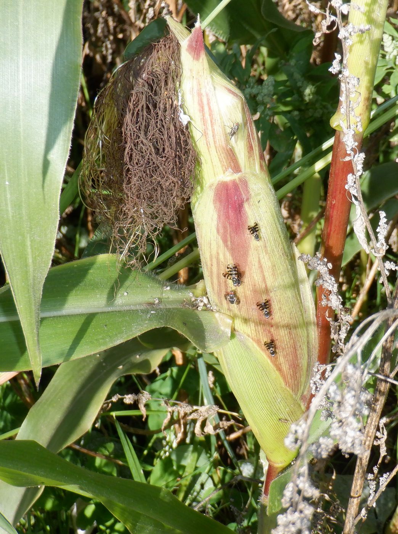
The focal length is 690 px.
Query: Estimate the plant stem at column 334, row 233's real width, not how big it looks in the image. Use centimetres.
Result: 1.2 cm
